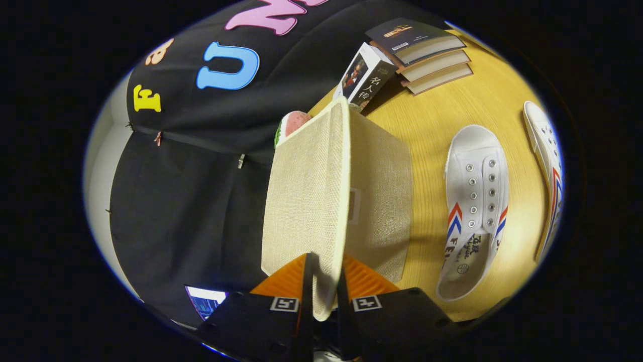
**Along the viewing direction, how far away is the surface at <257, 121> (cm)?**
79.7 centimetres.

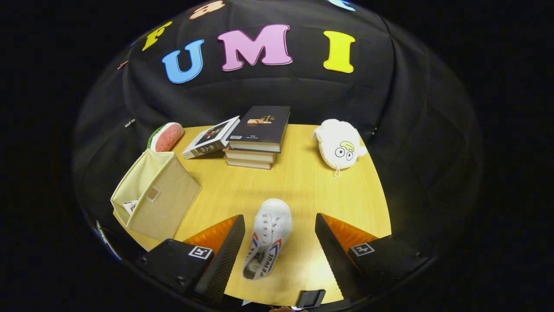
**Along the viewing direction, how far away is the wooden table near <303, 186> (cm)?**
40.8 centimetres.

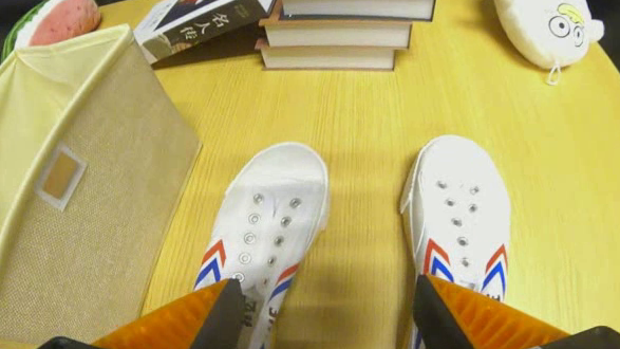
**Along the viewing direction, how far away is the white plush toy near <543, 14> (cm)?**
31.7 centimetres.

